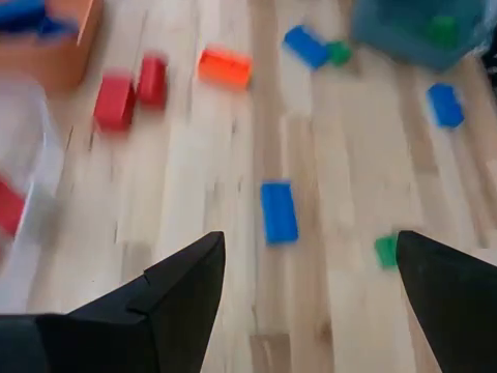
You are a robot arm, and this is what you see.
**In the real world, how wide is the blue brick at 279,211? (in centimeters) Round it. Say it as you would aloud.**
Three centimetres.

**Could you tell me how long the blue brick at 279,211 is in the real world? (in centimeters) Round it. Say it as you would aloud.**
Seven centimetres.

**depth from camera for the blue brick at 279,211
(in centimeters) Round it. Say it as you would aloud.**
Thirty-five centimetres.

